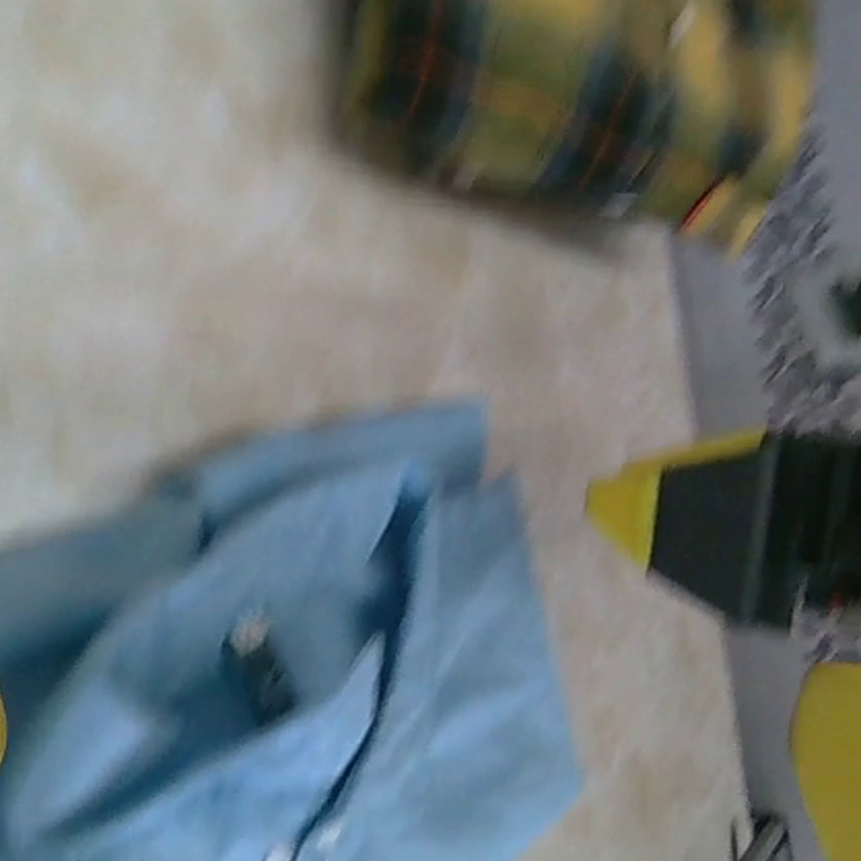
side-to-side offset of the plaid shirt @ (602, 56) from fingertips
right by 91 millimeters
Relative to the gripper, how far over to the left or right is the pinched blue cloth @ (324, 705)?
left by 19 millimeters
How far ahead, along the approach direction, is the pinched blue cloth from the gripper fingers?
90 millimeters
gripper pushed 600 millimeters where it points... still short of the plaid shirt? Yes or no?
no
